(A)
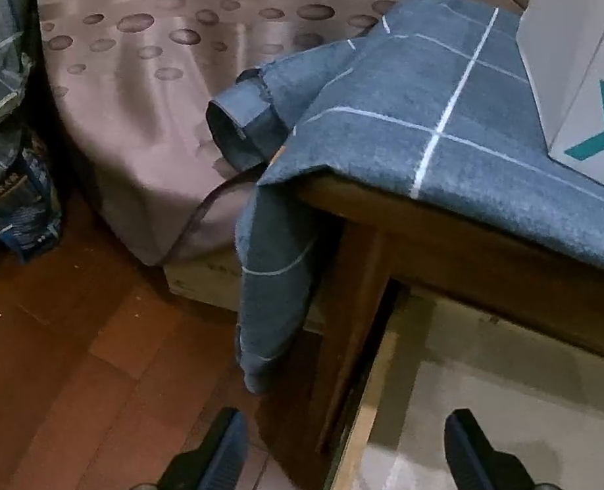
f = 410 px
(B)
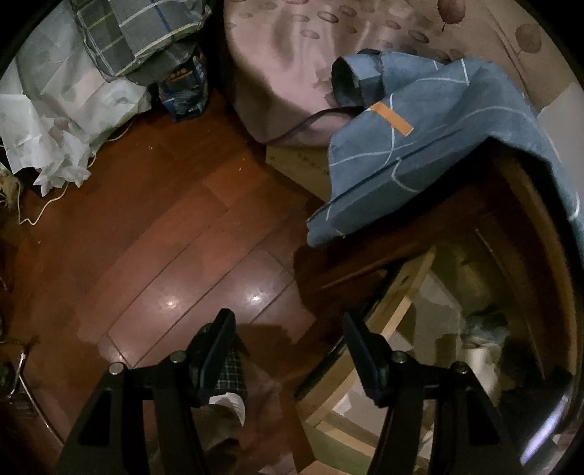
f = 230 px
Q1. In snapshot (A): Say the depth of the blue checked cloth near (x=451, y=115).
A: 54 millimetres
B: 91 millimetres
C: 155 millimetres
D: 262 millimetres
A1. C: 155 millimetres

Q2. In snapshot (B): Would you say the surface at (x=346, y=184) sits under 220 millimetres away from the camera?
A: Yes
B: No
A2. B: No

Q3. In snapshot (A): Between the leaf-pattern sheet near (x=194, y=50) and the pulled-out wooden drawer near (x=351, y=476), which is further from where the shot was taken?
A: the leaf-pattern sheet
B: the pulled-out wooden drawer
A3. A: the leaf-pattern sheet

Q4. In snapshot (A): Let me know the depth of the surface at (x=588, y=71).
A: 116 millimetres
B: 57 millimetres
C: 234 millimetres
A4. A: 116 millimetres

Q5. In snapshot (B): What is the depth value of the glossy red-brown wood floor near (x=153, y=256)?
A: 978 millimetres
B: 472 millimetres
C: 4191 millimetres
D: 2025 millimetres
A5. B: 472 millimetres

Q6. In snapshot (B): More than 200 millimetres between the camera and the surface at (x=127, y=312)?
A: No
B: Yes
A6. B: Yes

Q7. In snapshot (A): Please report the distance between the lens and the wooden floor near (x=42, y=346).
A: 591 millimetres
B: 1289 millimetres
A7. A: 591 millimetres

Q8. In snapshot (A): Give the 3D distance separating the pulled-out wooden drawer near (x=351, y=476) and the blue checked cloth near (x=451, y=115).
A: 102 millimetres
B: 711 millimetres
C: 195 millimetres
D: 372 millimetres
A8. C: 195 millimetres

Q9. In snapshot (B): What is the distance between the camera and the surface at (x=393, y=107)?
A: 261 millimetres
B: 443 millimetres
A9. A: 261 millimetres

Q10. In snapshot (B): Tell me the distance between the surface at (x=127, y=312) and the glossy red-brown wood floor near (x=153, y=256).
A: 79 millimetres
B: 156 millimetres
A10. B: 156 millimetres

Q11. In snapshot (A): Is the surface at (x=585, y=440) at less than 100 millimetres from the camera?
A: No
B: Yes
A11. A: No

